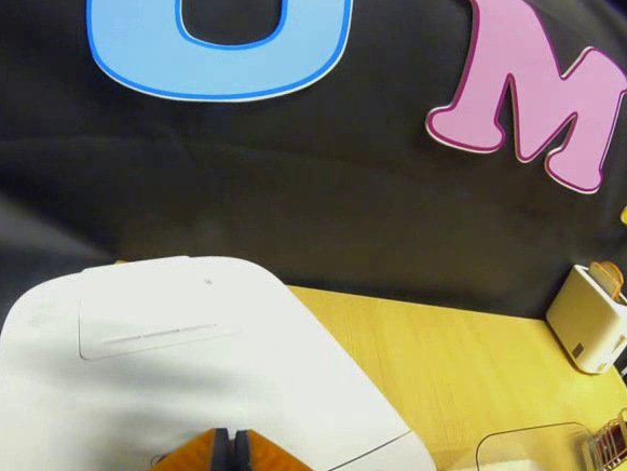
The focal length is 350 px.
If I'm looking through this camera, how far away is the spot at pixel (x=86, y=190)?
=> About 423 mm.
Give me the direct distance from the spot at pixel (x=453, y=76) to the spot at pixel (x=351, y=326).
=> About 455 mm.
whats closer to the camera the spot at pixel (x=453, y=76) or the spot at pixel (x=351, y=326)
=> The spot at pixel (x=453, y=76).
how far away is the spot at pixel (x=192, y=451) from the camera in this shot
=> About 94 mm.
